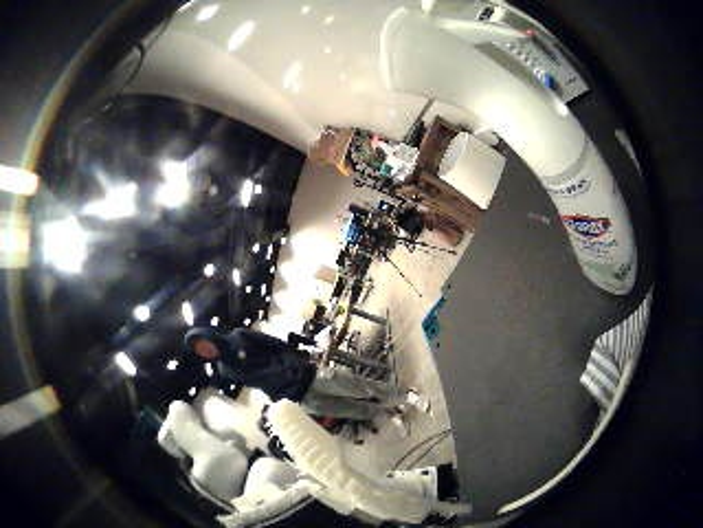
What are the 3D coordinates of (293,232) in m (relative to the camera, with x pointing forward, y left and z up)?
(6.173, 2.200, 1.124)

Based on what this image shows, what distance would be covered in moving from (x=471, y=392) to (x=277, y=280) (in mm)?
7352

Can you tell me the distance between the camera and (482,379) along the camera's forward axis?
0.154m

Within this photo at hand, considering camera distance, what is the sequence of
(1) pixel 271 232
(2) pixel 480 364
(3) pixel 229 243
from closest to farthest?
(2) pixel 480 364, (3) pixel 229 243, (1) pixel 271 232

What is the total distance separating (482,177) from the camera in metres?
0.592

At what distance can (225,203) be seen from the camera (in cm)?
313.1

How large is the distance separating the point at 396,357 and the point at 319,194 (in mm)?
5525

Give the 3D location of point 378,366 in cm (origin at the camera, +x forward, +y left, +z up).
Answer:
(159.8, -31.1, -113.9)

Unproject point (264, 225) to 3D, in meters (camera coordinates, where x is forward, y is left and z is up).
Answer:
(4.991, 2.793, 1.166)

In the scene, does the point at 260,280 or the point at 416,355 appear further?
the point at 260,280

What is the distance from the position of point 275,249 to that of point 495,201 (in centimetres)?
671.3

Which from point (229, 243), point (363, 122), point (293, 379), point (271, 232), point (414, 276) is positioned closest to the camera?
point (293, 379)

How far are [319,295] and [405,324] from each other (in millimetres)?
4818

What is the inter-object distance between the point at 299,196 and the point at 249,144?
2980mm

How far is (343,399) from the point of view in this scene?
83.0cm

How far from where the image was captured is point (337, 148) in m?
1.663

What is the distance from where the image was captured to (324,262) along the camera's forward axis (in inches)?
242.12

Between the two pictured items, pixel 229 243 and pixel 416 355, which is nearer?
pixel 416 355

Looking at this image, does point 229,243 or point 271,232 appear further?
point 271,232

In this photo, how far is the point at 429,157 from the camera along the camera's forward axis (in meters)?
0.812

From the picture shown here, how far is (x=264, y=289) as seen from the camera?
6.275 meters

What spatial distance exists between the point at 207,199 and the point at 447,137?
4050 millimetres

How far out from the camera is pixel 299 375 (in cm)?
85.7
